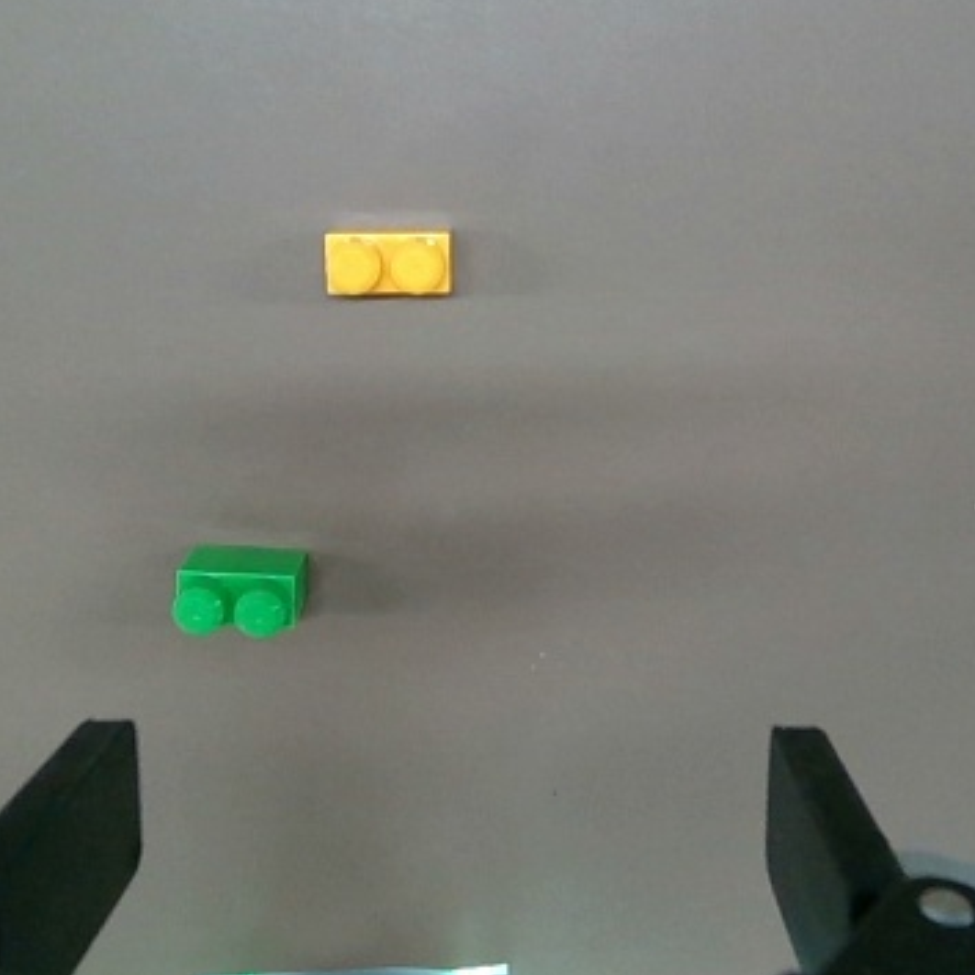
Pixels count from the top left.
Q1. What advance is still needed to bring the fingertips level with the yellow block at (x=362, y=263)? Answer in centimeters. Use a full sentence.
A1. Along the gripper's pointing direction, the yellow block at (x=362, y=263) lies ahead of the fingertips by 37.3 centimeters.

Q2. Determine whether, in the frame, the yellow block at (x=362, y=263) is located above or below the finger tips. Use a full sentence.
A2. In the frame, the yellow block at (x=362, y=263) is above the finger tips.

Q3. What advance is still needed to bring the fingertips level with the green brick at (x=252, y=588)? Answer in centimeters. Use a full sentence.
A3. Along the gripper's pointing direction, the green brick at (x=252, y=588) lies ahead of the fingertips by 39.6 centimeters.

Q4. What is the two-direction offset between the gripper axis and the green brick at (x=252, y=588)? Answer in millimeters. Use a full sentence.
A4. In the tool frame, pointing the fingers straight at the green brick at (x=252, y=588) calls for a shift of 136 millimeters left and 102 millimeters down.

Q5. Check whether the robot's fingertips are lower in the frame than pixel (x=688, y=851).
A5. No.

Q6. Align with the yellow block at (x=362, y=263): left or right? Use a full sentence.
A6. To grasp the yellow block at (x=362, y=263), the jaws have to slide left.

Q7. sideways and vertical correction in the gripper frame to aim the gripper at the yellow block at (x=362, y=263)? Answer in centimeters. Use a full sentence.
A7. In the gripper frame, pointing the fingers straight at the yellow block at (x=362, y=263) calls for a shift of 7.2 centimeters left and 7.1 centimeters up.

